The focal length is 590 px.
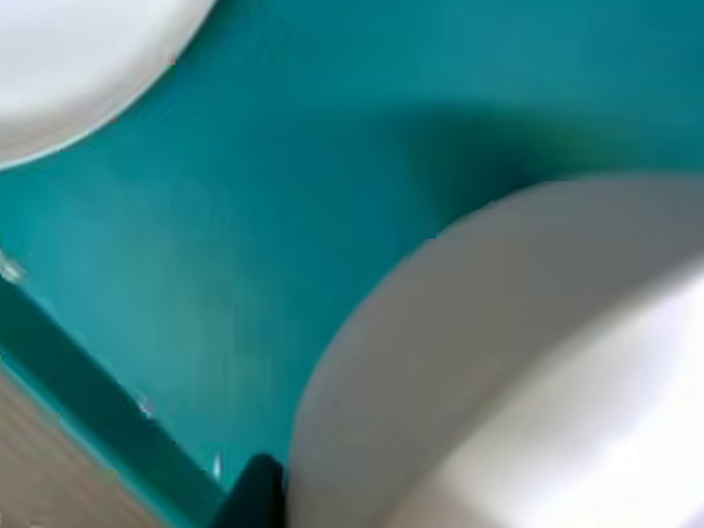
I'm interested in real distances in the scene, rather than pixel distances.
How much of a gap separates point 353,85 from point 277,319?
0.238ft

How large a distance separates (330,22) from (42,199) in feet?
0.324

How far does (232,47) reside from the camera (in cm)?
15.7

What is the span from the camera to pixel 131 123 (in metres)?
0.162

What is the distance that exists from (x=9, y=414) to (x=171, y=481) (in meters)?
0.062

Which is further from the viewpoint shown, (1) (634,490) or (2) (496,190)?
(2) (496,190)

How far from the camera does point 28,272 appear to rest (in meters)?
0.175

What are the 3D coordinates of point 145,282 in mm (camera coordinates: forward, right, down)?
(177, -64, 6)

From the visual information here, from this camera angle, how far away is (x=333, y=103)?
16.2 cm

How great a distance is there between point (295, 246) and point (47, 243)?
3.03 inches

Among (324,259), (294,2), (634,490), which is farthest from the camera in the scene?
(324,259)

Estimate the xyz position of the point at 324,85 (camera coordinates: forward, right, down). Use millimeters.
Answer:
(161, -8, -49)

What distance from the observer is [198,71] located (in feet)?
0.520

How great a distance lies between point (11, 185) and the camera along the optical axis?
16.6cm

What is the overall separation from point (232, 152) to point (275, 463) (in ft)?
0.333

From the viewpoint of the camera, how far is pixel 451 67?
0.160 metres

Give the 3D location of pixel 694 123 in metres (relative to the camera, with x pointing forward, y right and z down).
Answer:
(0.166, 0.090, -0.037)

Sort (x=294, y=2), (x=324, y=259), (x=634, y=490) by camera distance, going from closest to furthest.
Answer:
(x=634, y=490), (x=294, y=2), (x=324, y=259)

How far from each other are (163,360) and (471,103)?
121mm

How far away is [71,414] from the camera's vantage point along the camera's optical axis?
0.605ft

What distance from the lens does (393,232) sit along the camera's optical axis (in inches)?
6.83
